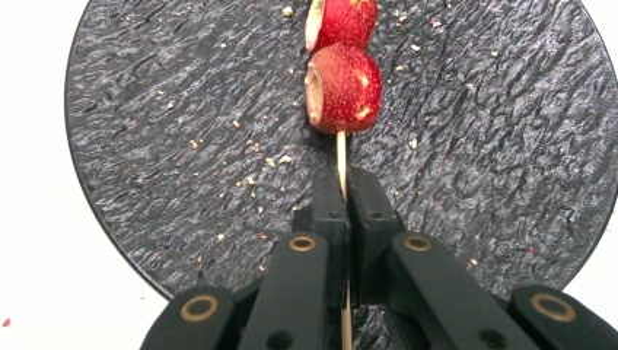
Q: Where along the depth axis is the spot at (455, 31), counting from the camera, in mm?
A: Approximately 143 mm.
Q: From this vantage point, how far off is the spot at (194, 96), in mm?
A: Approximately 122 mm.
Q: what is distance of the spot at (500, 228) to the camera
Report lengths in mm.
A: Approximately 111 mm.
Q: Where along the depth axis is the spot at (204, 177), counting from the camera, in mm?
A: Approximately 112 mm.
